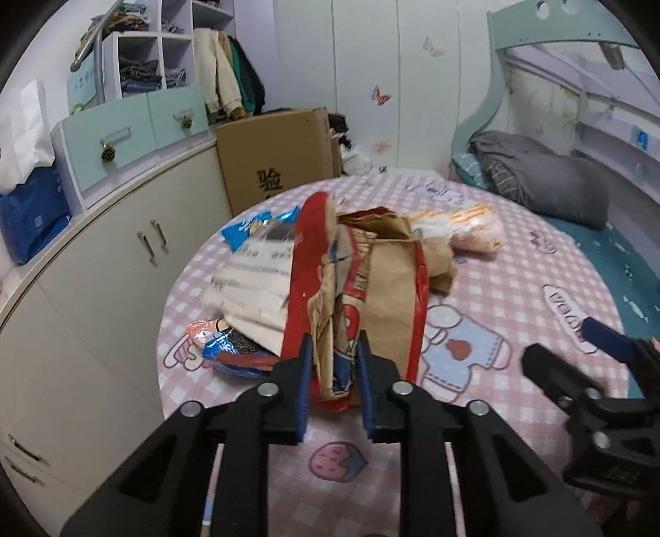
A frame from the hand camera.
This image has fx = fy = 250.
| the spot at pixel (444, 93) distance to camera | 119 centimetres. |
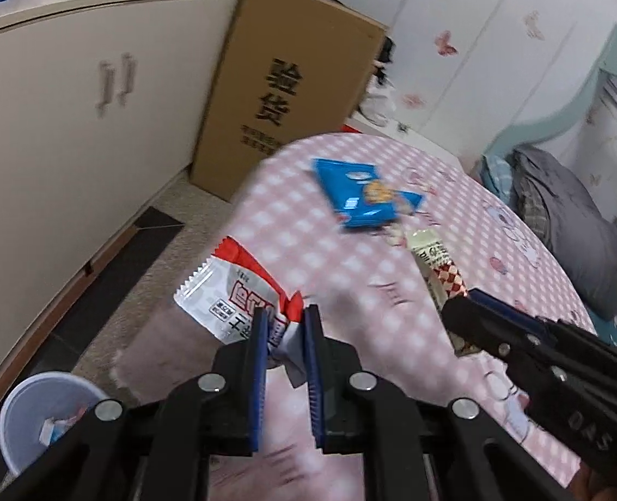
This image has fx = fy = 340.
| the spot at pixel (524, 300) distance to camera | 33 centimetres. |
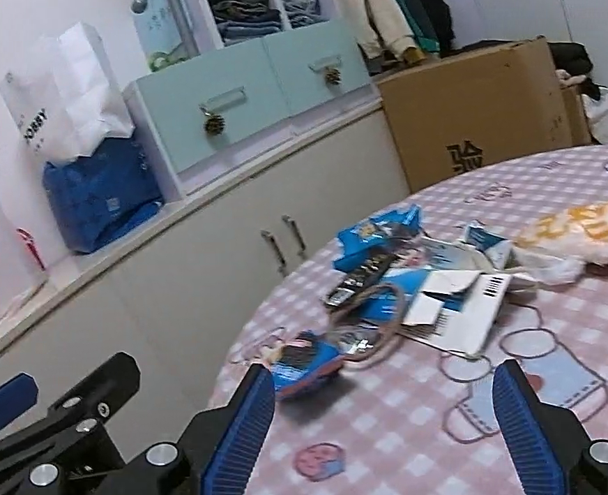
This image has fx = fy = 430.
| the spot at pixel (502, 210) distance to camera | 40 centimetres. |
